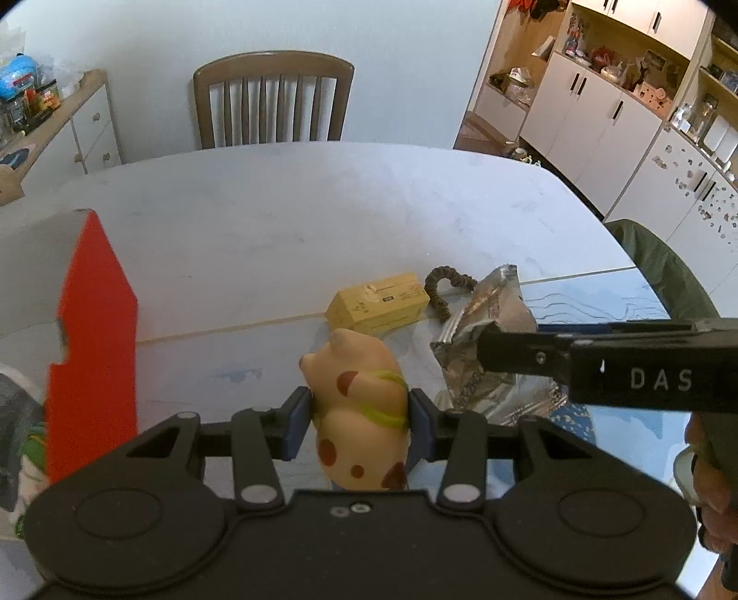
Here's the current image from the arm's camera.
- How wide must the gripper open to fit around the cardboard box at column 375, row 307? Report lengths in inches.
- Around 1.6 inches
- When you look at this photo, can you tell me which of the two, the yellow toy at column 354, row 380 or the cardboard box at column 375, row 307, is positioned farther away from the camera that took it?
- The cardboard box
- Let me know the length of the cardboard box at column 375, row 307. Report lengths in inches.
- Around 3.2 inches
